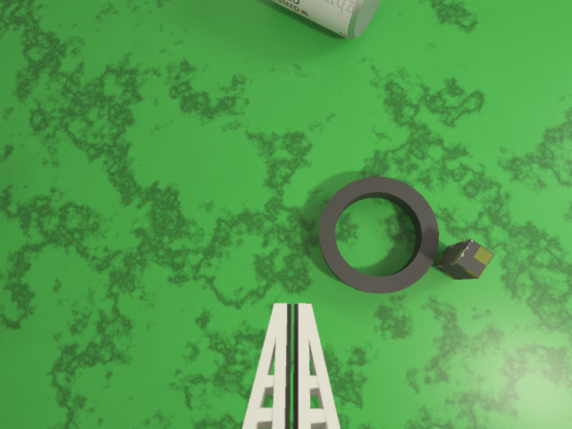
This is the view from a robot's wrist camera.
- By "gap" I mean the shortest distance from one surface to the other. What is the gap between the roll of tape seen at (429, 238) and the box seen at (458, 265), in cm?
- 0.7 centimetres
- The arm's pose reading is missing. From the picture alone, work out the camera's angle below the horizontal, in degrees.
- 78°
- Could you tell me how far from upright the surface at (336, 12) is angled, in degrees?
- 21°
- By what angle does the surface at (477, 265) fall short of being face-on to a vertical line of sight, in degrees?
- 0°
